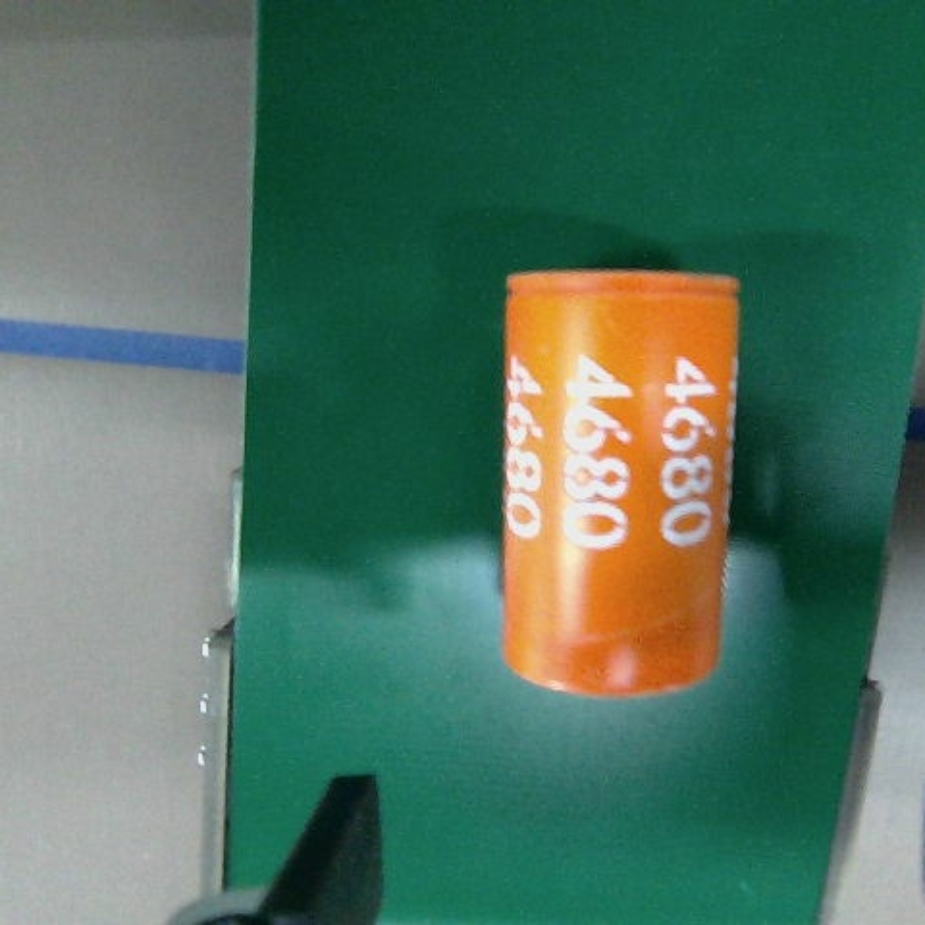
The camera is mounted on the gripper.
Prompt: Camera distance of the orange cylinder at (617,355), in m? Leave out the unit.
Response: 0.159

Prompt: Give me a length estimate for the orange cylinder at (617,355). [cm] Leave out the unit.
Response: 7.9

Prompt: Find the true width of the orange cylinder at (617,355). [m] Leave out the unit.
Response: 0.044

